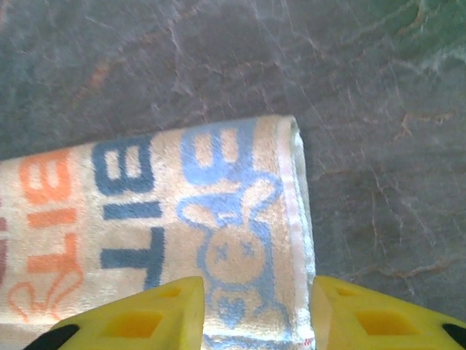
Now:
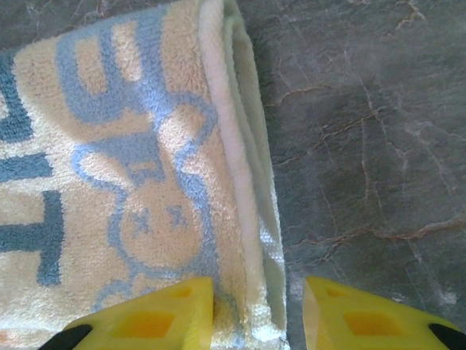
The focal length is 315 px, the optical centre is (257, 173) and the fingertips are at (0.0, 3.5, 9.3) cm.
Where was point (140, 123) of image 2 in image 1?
[231, 188]
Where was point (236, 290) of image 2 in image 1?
[286, 300]
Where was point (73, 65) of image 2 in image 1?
[192, 149]
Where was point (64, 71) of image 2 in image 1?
[185, 152]
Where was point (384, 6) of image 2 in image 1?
[386, 124]
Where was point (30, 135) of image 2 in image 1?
[151, 189]
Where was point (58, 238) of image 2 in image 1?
[160, 260]
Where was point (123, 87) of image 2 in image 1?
[223, 165]
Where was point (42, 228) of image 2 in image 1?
[148, 252]
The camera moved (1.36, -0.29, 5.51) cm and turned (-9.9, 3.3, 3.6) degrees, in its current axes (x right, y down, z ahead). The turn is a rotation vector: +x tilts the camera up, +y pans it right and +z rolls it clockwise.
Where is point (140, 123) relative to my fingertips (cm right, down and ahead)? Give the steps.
Same point in image 1: (231, 188)
Lens distortion: small
With the camera's turn undone = (231, 188) rotated by (9.9, -3.3, -3.6) degrees = (212, 136)
Disparity in x = 212 − 140 = 72 px
Pixels from centre = 212 − 257 = -45 px
Depth = (focal length × move right − pixels from centre × move ahead) ÷ disparity = (315 × 1.36 − (-45) × 5.51) ÷ 72 = (428.4 − (-247.95)) ÷ 72 = 676.35 ÷ 72 = 9.4 cm
Right of the camera = (x − centre x) × depth ÷ focal length = (140 − 257) × 9.4 ÷ 315 = -3.5 cm
Down from the camera = (y − centre y) × depth ÷ focal length = (123 − 173) × 9.4 ÷ 315 = -1.5 cm
Offset = (right, down, depth) − fingertips = (-3.5, -1.5, 9.4) − (0.0, 3.5, 9.3) = (-3.5, -5.0, 0.1) cm
Between the fingers? no
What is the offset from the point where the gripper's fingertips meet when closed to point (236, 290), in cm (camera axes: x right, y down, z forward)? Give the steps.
Same point in image 1: (286, 300)
Lens distortion: small
With the camera's turn undone = (286, 300) rotated by (9.9, -3.3, -3.6) degrees = (273, 239)
Disparity in y = 239 − 290 = -51 px
Pixels from centre = 239 − 173 = 66 px
Depth = (focal length × move down − pixels from centre × move ahead) ÷ disparity = (315 × (-0.29) − 66 × 5.51) ÷ (-51) = (-91.35 − 363.66) ÷ (-51) = -455.01 ÷ (-51) = 8.9 cm
Right of the camera = (x − centre x) × depth ÷ focal length = (236 − 257) × 8.9 ÷ 315 = -0.6 cm
Down from the camera = (y − centre y) × depth ÷ focal length = (290 − 173) × 8.9 ÷ 315 = 3.3 cm
Offset = (right, down, depth) − fingertips = (-0.6, 3.3, 8.9) − (0.0, 3.5, 9.3) = (-0.6, -0.2, -0.4) cm
Between the fingers? yes
